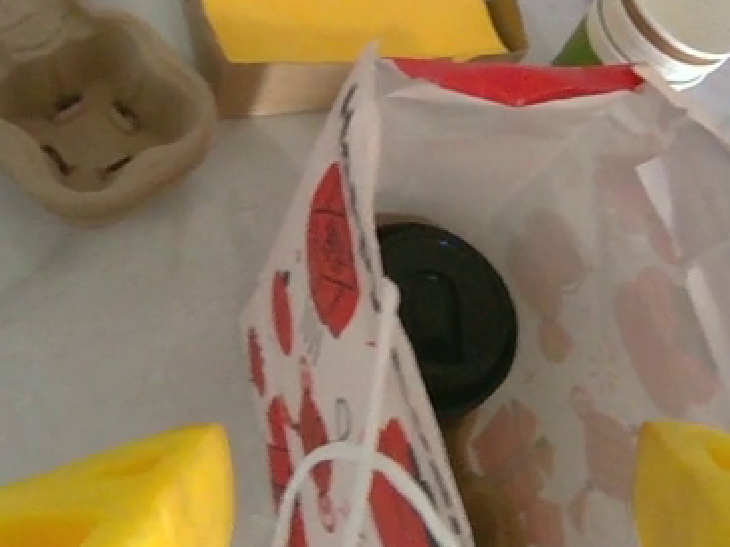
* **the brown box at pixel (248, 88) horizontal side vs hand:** left
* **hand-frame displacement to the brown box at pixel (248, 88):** left: 4.1 inches, down: 3.3 inches, forward: 14.3 inches
